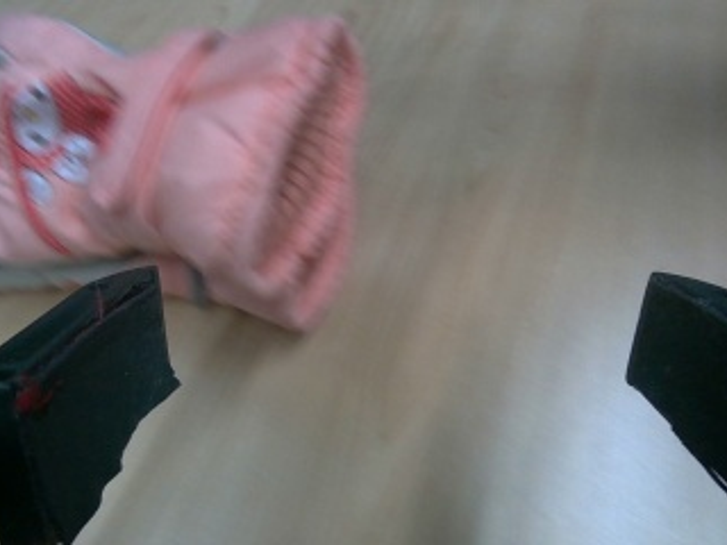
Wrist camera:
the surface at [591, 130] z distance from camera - 0.259 meters
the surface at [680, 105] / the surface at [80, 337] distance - 0.303 meters
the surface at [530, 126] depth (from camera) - 0.265 meters
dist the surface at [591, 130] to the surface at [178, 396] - 0.238 meters
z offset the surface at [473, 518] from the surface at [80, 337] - 0.095 meters
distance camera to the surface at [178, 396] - 0.194 meters
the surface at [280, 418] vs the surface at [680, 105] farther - the surface at [680, 105]
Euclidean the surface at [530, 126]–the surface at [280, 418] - 0.197 meters
